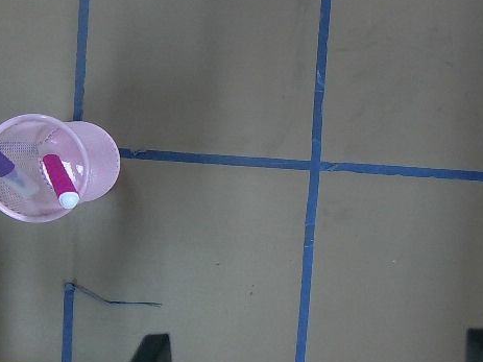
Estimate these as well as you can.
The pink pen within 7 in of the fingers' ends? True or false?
False.

